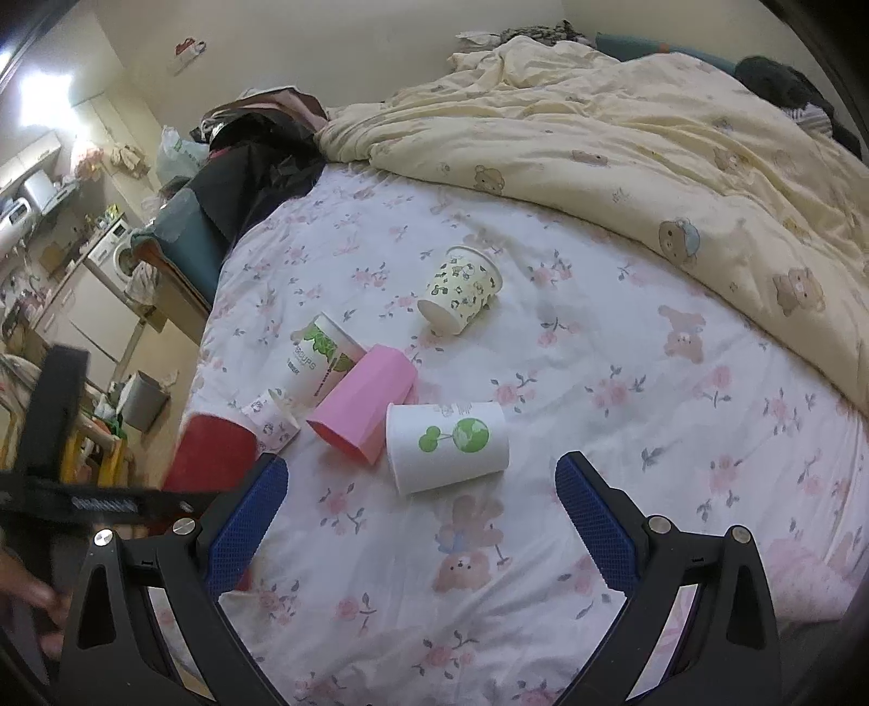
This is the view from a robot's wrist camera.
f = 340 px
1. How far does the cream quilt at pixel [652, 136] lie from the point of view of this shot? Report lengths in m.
0.347 m
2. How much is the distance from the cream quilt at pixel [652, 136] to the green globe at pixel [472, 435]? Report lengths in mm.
549 mm
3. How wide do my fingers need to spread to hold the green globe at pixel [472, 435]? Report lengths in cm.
2.5 cm
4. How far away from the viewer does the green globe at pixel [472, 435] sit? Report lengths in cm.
21.7 cm
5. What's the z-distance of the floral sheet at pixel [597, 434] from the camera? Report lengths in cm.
23.4 cm
